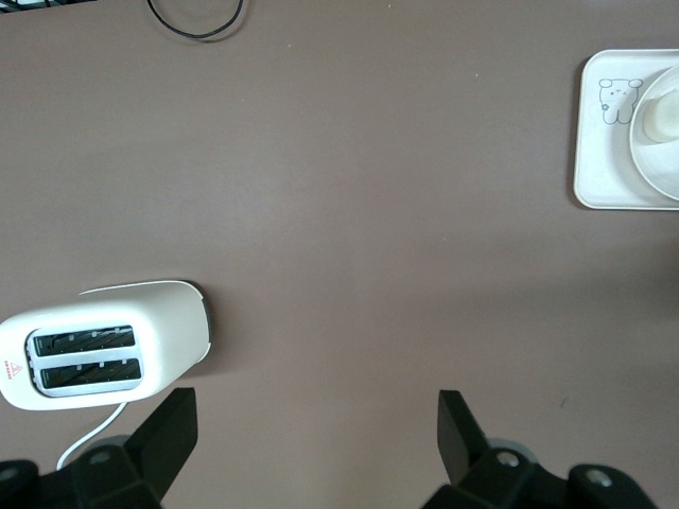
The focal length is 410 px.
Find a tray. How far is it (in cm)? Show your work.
Pixel: (599, 159)
Edge pixels: (626, 50), (626, 208)
Apparent span = 208 - 50 = 158 px
Actual span ~ 22.0 cm
Distance from the camera = focal length * actual span / apparent span = 410 * 22.0 / 158 = 57.1 cm
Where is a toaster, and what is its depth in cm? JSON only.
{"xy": [101, 344], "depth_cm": 54.4}
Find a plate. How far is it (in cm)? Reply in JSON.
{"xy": [658, 171], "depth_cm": 58.4}
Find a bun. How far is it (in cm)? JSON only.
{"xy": [663, 116], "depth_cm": 53.8}
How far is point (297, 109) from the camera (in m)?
0.607
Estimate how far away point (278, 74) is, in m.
0.603
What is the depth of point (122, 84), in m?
0.616
